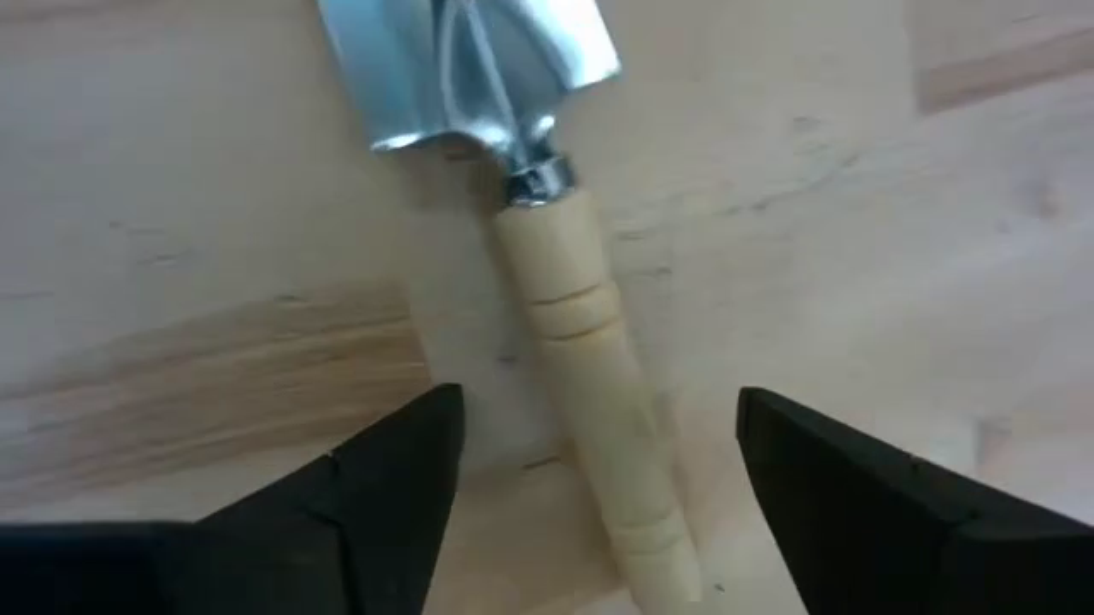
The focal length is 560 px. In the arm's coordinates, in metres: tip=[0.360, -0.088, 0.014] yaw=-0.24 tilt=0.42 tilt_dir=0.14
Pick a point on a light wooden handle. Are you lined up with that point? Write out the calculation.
Light wooden handle: at (588, 393)
Where the gripper would land: (592, 401)
Gap right in the image: about 0.000 m
Gap up in the image: about 0.002 m
Image right, in the arm's axes = (cos(yaw), sin(yaw)) = (cos(-0.24), sin(-0.24)) = (0.971, -0.238)
Image up, in the arm's axes = (-sin(yaw), cos(yaw)) = (0.238, 0.971)
Move = gap right * image right + gap up * image up = 0.000 * (0.971, -0.238) + 0.002 * (0.238, 0.971) = (0.000, 0.002) m
Target = tip + move = (0.360, -0.088) + (0.000, 0.002) = (0.360, -0.086) m
Length of the move = sqrt(0.000^2 + 0.002^2) = 0.002 m
Lined up (within 0.02 m)? 0.002 < 0.02, so yes
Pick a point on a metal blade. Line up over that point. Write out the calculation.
Metal blade: at (470, 69)
Where the gripper would land: (592, 401)
Gap right in the image: about -0.022 m
Gap up in the image: about 0.065 m
Image right, in the arm's axes = (cos(yaw), sin(yaw)) = (cos(-0.24), sin(-0.24)) = (0.971, -0.238)
Image up, in the arm's axes = (-sin(yaw), cos(yaw)) = (0.238, 0.971)
Move = gap right * image right + gap up * image up = -0.022 * (0.971, -0.238) + 0.065 * (0.238, 0.971) = (-0.006, 0.068) m
Target = tip + move = (0.360, -0.088) + (-0.006, 0.068) = (0.354, -0.020) m
Length of the move = sqrt((-0.006)^2 + 0.068^2) = 0.068 m
Already lined up (within 0.02 m)? 0.068 >= 0.02, so no
